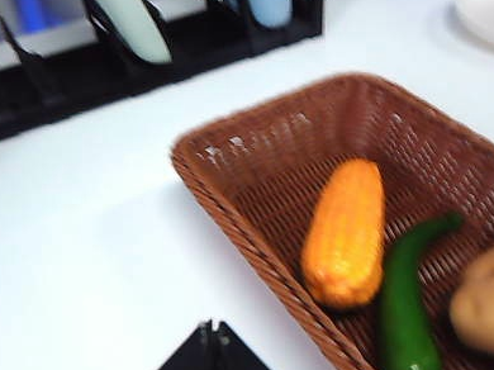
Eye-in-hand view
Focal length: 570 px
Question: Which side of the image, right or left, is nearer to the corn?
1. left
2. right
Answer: 2

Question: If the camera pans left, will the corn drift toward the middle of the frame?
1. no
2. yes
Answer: 1

